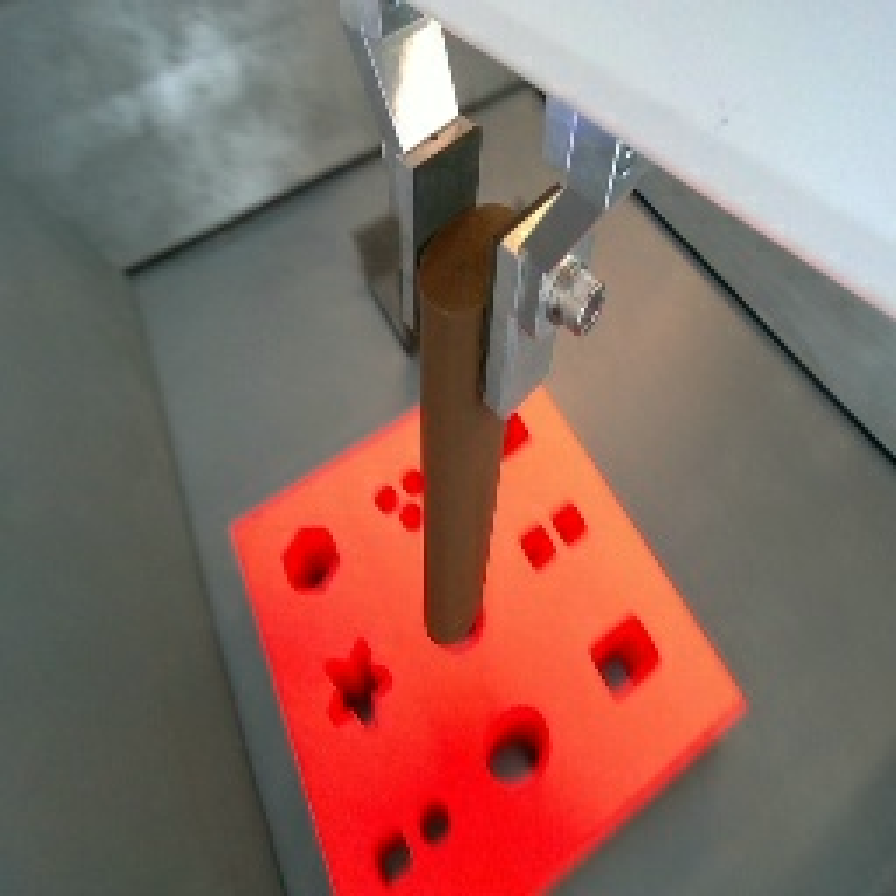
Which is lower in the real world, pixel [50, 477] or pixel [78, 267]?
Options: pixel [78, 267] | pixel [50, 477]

pixel [78, 267]

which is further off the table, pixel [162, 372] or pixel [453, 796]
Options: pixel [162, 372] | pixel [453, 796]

pixel [453, 796]

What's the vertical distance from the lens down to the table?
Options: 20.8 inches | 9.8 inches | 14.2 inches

14.2 inches

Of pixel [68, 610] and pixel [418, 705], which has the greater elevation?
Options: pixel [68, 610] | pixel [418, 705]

pixel [68, 610]

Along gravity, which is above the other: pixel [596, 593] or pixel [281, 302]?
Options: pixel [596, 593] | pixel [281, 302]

pixel [596, 593]

